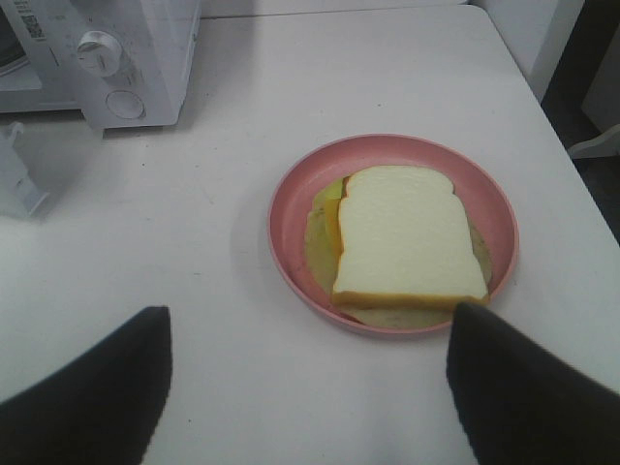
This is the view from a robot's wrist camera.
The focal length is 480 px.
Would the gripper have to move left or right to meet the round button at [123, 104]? Left, as far as I can tell.
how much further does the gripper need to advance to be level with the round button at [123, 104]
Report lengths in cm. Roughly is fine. Around 40 cm forward.
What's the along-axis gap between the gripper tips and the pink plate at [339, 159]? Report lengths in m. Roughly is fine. 0.36 m forward.
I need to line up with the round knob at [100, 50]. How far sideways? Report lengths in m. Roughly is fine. I'd say 0.18 m to the left.
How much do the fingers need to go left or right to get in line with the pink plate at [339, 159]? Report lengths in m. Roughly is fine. I'd say 0.04 m to the right.
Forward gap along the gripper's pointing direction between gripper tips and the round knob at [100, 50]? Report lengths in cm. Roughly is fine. About 35 cm along the axis.
